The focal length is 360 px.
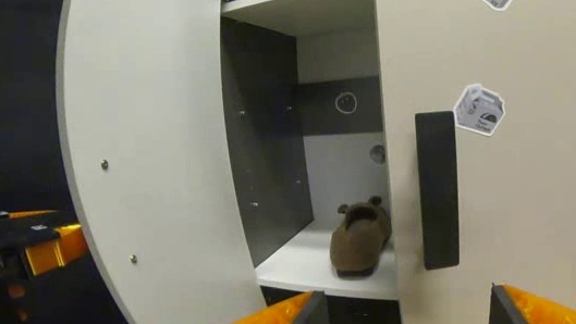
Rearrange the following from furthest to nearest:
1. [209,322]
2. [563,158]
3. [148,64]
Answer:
[209,322], [148,64], [563,158]

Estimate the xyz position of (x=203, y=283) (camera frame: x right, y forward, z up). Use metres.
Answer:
(-0.116, 0.412, -0.170)

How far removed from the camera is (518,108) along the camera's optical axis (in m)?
0.27

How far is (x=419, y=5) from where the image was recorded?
0.897 feet

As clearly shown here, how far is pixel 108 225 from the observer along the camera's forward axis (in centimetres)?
29.2

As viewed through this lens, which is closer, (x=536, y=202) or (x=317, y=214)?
(x=536, y=202)

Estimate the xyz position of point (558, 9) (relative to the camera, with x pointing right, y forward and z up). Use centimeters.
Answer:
(25.5, 23.7, 17.5)

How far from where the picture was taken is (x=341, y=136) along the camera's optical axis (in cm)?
71.6

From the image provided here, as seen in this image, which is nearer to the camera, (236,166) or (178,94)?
(178,94)

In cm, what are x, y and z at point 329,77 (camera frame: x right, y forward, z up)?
(8.0, 69.6, 19.5)

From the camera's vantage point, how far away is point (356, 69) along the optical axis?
66.8 centimetres

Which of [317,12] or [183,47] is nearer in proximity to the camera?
[183,47]

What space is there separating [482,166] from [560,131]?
93mm

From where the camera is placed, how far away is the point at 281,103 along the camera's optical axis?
2.148 feet

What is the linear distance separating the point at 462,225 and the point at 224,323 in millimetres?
343

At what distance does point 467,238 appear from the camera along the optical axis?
31.3cm

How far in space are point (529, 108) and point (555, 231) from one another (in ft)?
0.53

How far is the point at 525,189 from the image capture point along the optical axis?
0.29m

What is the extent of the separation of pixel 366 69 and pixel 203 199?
17.08 inches

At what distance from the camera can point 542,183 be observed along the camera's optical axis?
28.2 cm

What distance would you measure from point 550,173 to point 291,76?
53.4 cm

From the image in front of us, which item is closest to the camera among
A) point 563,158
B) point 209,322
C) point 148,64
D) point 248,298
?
point 563,158

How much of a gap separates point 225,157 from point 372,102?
34.5cm
